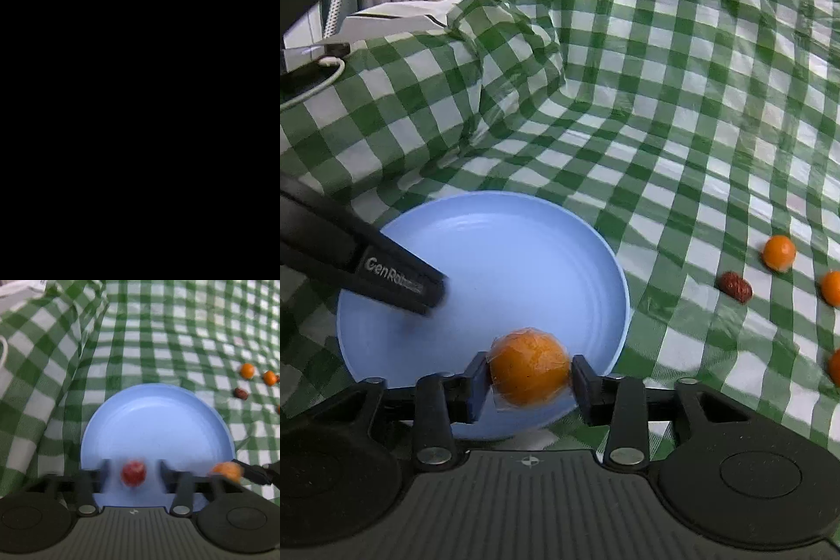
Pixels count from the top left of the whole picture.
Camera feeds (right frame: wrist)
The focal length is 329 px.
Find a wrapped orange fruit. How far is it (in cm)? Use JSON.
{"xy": [529, 366], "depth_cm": 12.4}
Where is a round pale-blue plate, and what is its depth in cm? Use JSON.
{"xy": [534, 253], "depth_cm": 25.3}
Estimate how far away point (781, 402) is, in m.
0.180
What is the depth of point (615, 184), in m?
0.325
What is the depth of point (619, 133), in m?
0.390
